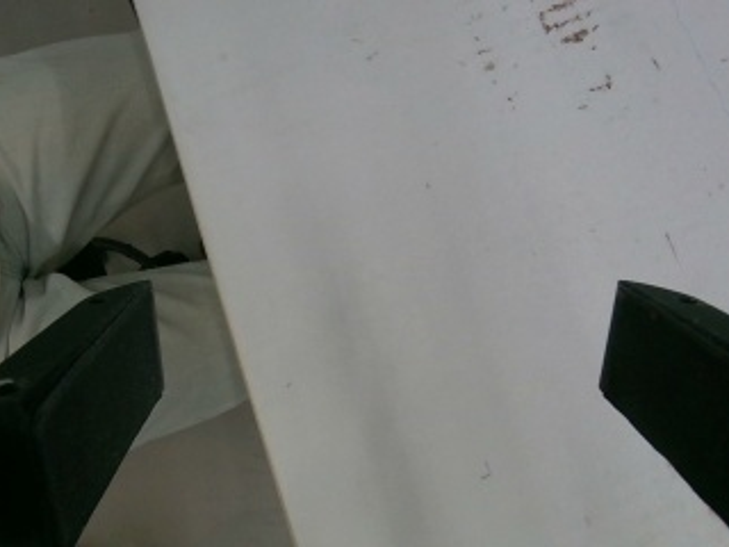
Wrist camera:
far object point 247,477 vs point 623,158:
Point 247,477
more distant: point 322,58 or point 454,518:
Point 322,58
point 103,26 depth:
98.9cm
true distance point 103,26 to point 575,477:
115.8cm
